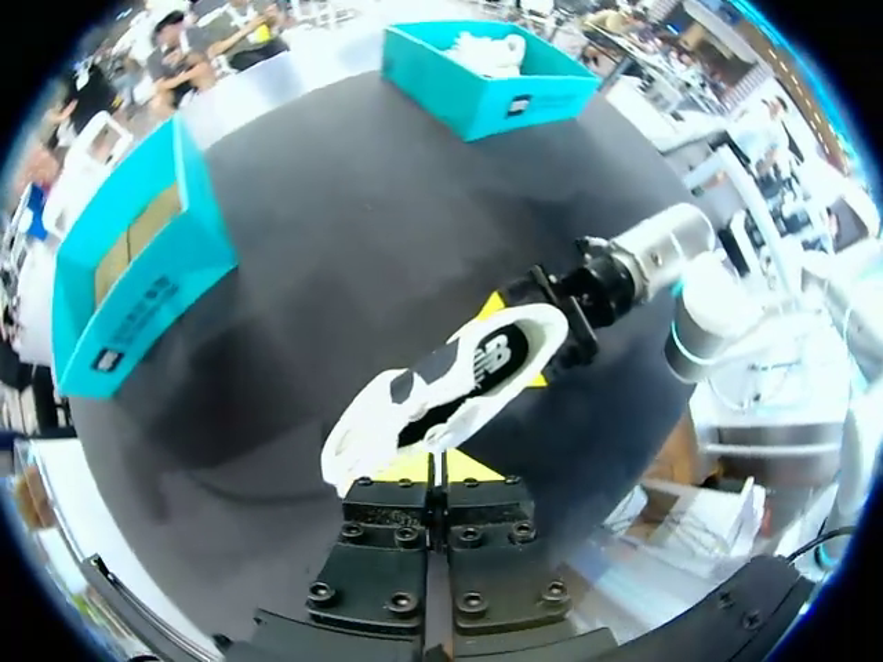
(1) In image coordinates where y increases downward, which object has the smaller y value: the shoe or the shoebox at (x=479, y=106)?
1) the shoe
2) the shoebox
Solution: 2)
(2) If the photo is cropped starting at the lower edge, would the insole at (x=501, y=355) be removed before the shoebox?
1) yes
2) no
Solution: 1)
